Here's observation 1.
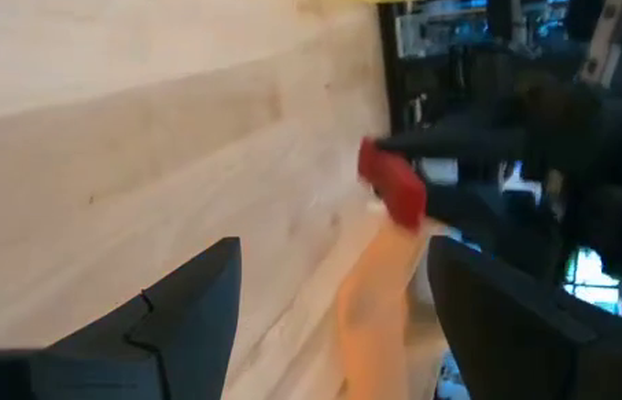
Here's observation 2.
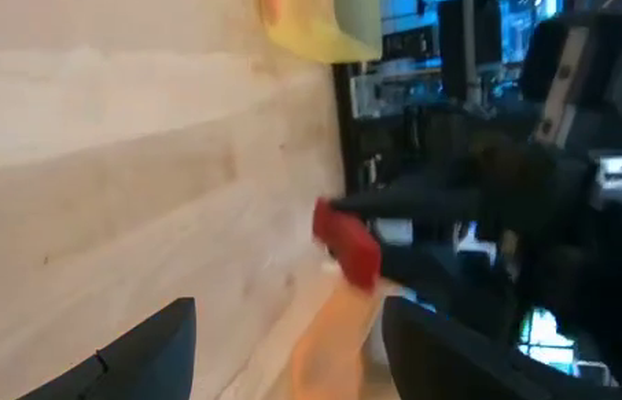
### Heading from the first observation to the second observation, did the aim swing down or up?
Up

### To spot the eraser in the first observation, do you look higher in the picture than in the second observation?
Yes

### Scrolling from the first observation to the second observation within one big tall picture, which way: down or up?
Up

